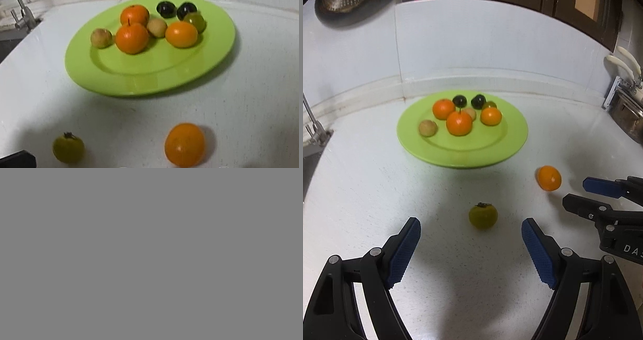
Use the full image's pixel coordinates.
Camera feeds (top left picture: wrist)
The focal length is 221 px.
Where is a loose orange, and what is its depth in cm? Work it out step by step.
Pixel: (184, 144)
Edge pixels: (164, 145), (205, 145)
Span in the image = 205 - 164 = 41 px
True span ≈ 3.1 cm
Depth = focal length * true span / span in the image = 221 * 3.1 / 41 = 16.7 cm
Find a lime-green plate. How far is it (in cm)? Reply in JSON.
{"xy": [106, 79], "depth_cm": 22.6}
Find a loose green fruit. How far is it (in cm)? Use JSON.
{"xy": [68, 148], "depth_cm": 17.0}
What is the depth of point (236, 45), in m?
0.259
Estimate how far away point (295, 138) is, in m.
0.176
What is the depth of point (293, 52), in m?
0.244
